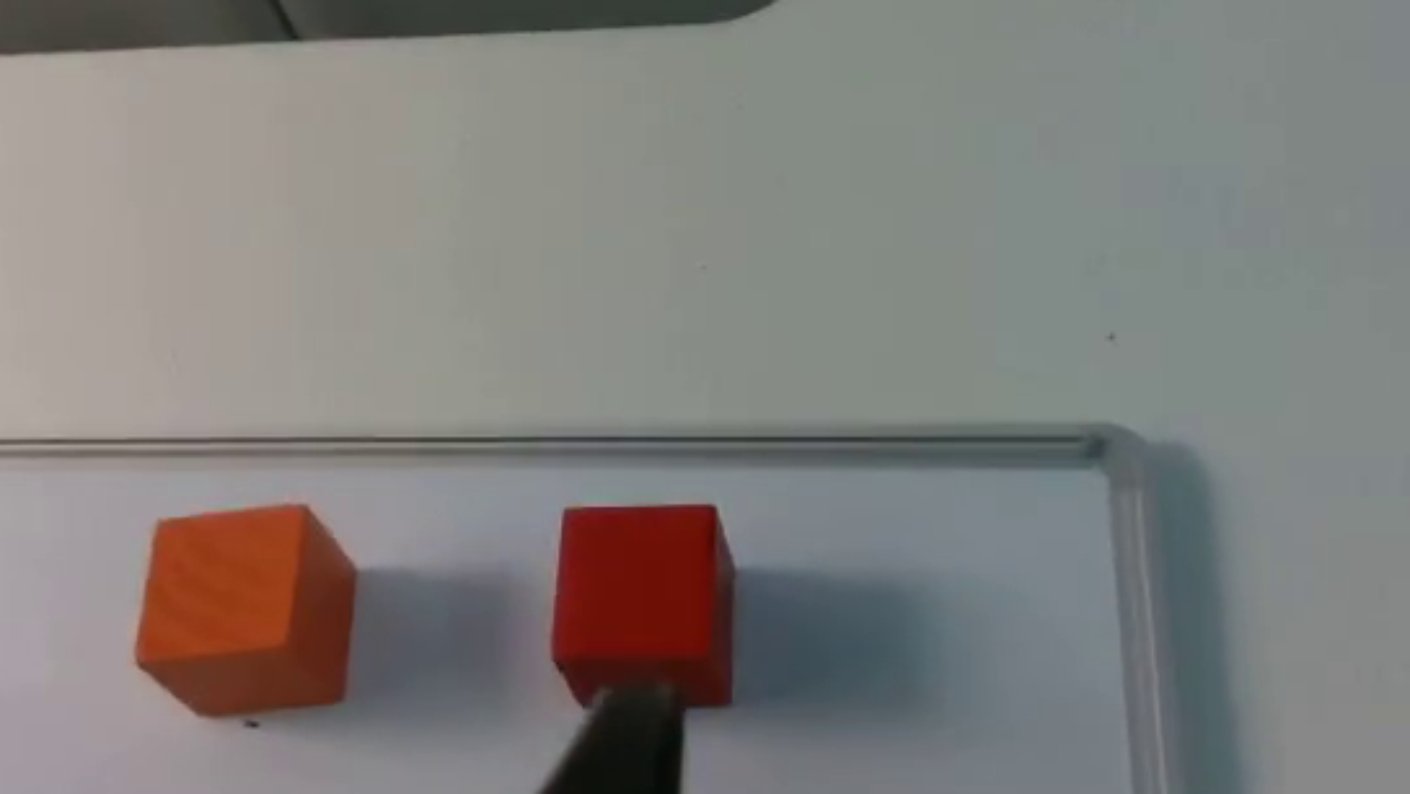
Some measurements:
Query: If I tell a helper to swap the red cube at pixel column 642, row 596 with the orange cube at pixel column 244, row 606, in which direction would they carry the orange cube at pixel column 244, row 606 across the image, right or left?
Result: Right
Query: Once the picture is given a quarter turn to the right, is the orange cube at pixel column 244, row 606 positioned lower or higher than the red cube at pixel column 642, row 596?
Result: Higher
